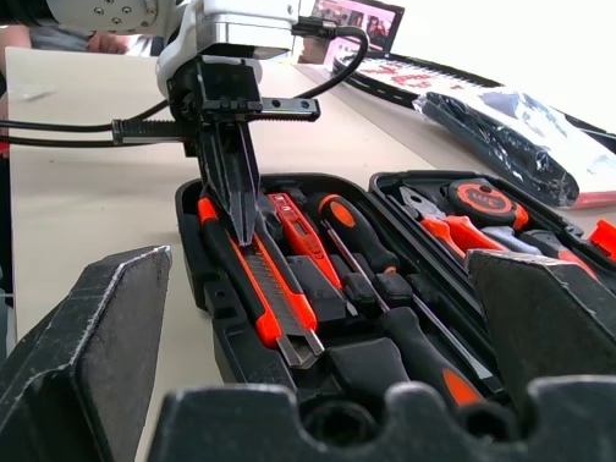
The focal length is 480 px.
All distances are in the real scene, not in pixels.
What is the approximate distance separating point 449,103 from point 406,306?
364mm

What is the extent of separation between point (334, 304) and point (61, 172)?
0.240m

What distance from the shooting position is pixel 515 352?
84 mm

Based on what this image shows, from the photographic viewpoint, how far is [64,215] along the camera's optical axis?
1.014 feet

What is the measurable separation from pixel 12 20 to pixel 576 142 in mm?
557

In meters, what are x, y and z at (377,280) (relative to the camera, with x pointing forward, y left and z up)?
(0.276, -0.039, -0.028)

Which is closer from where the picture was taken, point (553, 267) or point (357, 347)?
point (553, 267)

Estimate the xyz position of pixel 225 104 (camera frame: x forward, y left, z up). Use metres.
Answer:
(0.256, 0.044, 0.067)

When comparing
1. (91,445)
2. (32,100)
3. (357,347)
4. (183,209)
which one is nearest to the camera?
(91,445)

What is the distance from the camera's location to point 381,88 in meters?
0.668

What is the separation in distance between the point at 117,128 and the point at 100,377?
262mm

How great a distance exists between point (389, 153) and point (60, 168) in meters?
0.327

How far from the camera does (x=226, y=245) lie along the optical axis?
0.854 feet

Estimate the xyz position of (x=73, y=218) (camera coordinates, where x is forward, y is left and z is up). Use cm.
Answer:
(30.8, 15.4, 0.9)

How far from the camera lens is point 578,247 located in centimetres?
35.0

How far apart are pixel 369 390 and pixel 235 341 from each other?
2.49 inches

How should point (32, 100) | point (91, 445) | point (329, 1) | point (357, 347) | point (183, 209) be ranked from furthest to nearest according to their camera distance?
point (329, 1) > point (32, 100) > point (183, 209) > point (357, 347) > point (91, 445)

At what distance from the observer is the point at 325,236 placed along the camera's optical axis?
31.6 centimetres

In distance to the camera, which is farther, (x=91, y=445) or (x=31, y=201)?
(x=31, y=201)

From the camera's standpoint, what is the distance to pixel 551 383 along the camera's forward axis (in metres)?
0.052

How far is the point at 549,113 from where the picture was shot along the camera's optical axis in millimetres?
592

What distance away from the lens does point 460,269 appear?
0.285 metres
